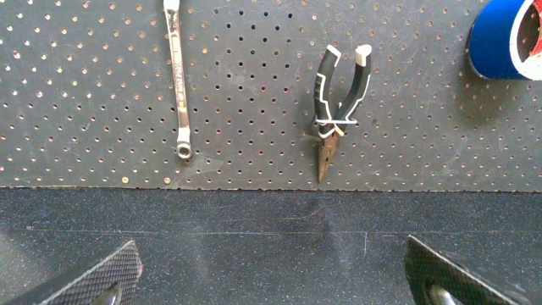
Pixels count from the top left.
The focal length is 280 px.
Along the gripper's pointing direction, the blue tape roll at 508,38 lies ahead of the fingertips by 241 millimetres.
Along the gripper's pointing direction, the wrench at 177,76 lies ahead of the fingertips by 224 millimetres.
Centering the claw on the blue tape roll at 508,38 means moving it 228 millimetres to the right and 55 millimetres up.
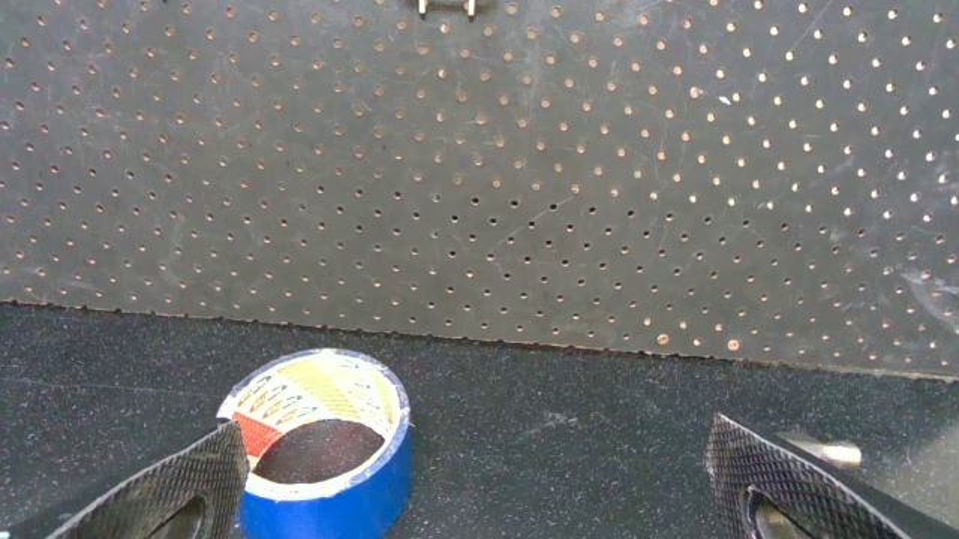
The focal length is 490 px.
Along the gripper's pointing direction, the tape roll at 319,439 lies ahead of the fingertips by 125 millimetres.
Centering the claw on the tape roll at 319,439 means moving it 91 millimetres to the left and 140 millimetres down.
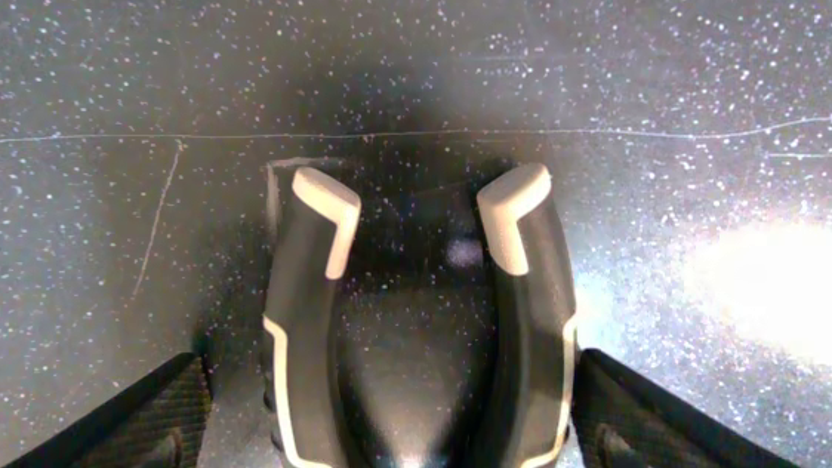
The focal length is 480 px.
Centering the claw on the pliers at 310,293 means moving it 12 millimetres to the left and 25 millimetres up.
